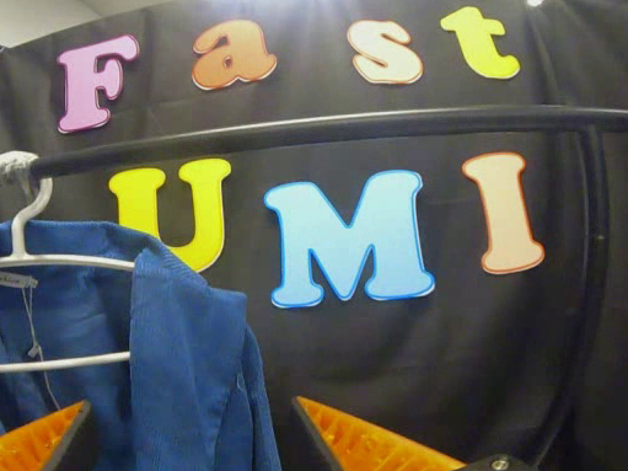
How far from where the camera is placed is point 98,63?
949 mm

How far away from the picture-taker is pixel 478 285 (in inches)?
33.45

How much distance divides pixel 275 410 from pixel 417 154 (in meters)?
0.727

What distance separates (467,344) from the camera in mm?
846

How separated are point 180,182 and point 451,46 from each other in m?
0.847

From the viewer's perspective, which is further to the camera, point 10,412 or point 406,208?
point 406,208

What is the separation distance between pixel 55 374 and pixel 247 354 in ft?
0.557

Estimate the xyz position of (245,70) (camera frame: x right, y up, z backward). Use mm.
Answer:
(-155, 487, -933)

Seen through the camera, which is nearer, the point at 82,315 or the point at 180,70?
the point at 82,315

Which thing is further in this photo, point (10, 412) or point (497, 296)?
point (497, 296)

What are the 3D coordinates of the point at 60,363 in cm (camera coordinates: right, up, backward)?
(-18.9, -11.8, -24.4)

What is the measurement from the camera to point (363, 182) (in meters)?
0.879

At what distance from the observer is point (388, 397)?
827 millimetres

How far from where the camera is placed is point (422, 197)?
2.842 feet

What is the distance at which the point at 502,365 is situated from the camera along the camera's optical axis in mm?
862

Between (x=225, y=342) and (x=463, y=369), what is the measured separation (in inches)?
29.36

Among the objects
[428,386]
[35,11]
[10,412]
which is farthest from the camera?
[35,11]

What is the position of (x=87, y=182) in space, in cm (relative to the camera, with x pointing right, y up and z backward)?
(-60.6, 16.7, -93.0)

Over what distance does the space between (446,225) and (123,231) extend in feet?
2.380

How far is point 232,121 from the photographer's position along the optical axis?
3.045 ft

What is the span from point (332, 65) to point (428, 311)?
69.6cm

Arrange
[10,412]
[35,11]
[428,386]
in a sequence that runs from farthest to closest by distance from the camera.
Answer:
1. [35,11]
2. [428,386]
3. [10,412]

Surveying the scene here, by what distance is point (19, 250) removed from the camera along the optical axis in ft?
0.741
